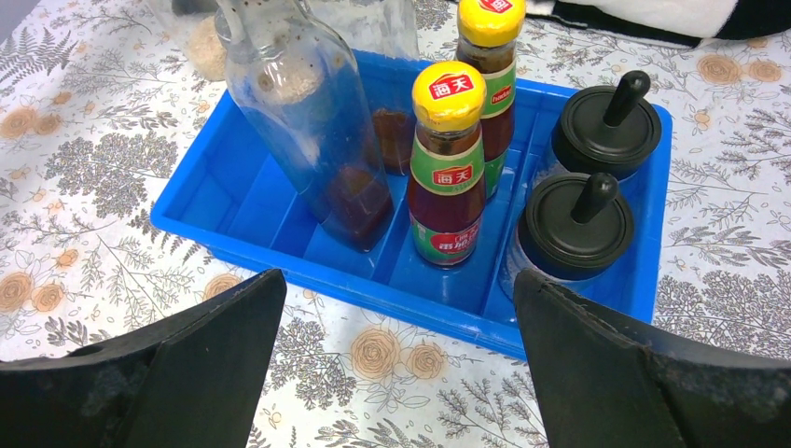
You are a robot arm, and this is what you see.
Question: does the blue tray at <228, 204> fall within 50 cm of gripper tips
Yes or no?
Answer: yes

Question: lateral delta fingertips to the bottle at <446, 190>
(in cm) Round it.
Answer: right 3

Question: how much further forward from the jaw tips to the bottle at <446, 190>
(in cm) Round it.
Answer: 8

